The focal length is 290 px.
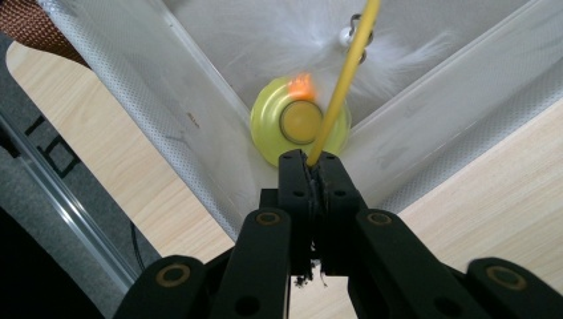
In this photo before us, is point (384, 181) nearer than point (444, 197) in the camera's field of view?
Yes

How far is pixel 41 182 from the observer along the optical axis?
103.7cm

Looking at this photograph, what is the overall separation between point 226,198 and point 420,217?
0.813 ft

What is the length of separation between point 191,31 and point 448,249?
351 mm

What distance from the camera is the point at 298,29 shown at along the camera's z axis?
0.920ft

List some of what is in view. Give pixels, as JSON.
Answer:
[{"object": "round yellow-green toy", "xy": [300, 122]}, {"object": "thin yellow stick", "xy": [345, 80]}]

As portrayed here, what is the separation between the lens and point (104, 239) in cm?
105.2

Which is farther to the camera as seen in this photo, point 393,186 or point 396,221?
point 393,186

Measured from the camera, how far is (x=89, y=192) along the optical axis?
1026 mm

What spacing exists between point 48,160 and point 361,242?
4.189ft

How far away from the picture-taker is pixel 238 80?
0.29 metres

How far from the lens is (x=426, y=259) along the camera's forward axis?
0.06 m

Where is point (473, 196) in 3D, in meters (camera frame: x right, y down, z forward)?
(0.197, 0.037, 0.294)

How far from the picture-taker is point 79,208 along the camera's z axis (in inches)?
40.99

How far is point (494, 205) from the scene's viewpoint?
0.29 m

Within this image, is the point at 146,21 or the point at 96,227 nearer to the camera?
the point at 146,21

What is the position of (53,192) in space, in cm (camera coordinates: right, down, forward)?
(-82.9, 11.7, 104.0)

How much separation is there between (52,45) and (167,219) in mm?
236
